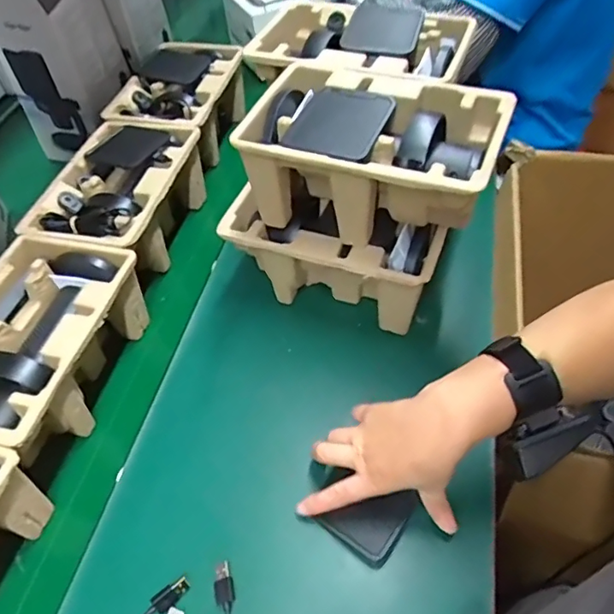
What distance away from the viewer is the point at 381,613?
0.419m

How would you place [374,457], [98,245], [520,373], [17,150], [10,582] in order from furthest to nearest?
[17,150], [98,245], [10,582], [374,457], [520,373]

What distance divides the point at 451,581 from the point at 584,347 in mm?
216

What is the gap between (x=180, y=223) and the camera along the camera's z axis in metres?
0.737

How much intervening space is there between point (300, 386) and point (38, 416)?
25.9 centimetres

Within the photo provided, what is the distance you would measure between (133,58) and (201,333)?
0.536m

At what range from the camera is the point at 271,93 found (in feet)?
1.642

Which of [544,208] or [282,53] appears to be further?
[544,208]

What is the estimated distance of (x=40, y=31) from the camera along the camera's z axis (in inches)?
26.61

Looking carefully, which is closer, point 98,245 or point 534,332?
point 534,332

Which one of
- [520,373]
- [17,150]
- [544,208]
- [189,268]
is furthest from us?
[17,150]

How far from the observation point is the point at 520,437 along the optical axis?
39.2cm

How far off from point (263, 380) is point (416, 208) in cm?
25.2

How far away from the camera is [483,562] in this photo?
1.405ft

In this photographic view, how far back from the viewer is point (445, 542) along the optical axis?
439mm

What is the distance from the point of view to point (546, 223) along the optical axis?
0.949 metres

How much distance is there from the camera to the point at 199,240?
2.464 ft

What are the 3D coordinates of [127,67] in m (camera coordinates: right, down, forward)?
(-0.297, -0.398, 0.857)

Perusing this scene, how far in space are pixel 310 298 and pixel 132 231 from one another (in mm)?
218

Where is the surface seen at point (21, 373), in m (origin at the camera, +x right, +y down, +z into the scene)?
(-0.262, 0.061, 0.475)

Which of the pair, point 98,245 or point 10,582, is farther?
point 98,245

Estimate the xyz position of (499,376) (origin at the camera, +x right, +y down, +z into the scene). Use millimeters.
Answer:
(141, 51, 377)

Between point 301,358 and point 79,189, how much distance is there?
349 mm
